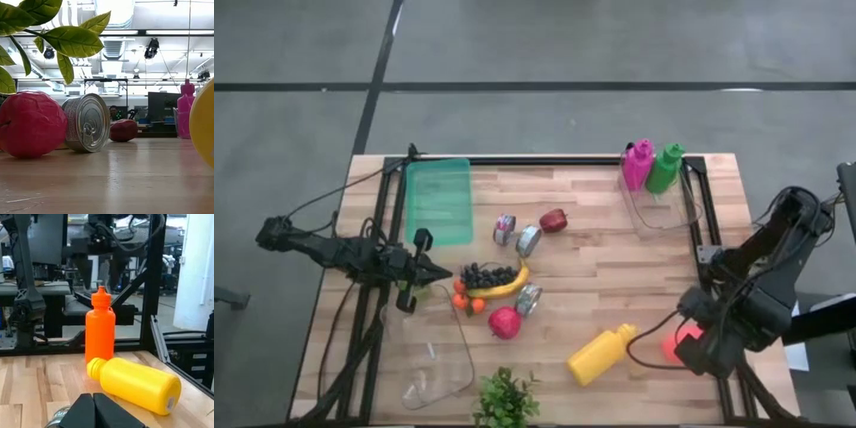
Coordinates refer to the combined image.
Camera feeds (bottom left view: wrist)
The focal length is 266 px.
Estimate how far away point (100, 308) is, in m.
0.625
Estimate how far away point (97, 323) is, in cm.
62.7
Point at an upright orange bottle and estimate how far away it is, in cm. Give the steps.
Position in the image: (100, 326)
Opposite edges: (85, 324), (114, 324)
Size in pixels = 114 - 85 = 29 px
Physical size ≈ 7.1 cm
Distance from the camera = focal length · physical size / size in pixels = 266 · 7.1 / 29 = 65.1 cm
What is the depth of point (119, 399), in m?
0.506
